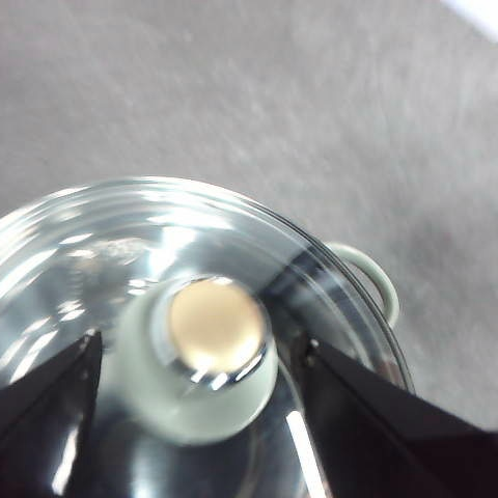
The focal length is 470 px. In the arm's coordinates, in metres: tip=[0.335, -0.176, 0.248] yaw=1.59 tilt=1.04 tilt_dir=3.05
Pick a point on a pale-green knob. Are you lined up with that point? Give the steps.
Pale-green knob: pixel (208, 358)
Going straight down, the gripper lands at: (167, 419)
Gap right in the image ≈ 0.011 m
Gap up in the image ≈ 0.015 m
Image right, in the arm's axes = (cos(yaw), sin(yaw)) = (cos(1.59), sin(1.59)) = (-0.019, 1.000)
Image up, in the arm's axes = (-sin(yaw), cos(yaw)) = (-1.000, -0.019)
Move = gap right × image right + gap up × image up = 0.011 × (-0.019, 1.000) + 0.015 × (-1.000, -0.019) = (-0.015, 0.011) m
Goal = tip + move = (0.335, -0.176) + (-0.015, 0.011) = (0.320, -0.165) m
Distance to move = √((-0.015)² + 0.011²) = 0.019 m
Lined up (within 0.02 m)? 0.019 < 0.02, so yes
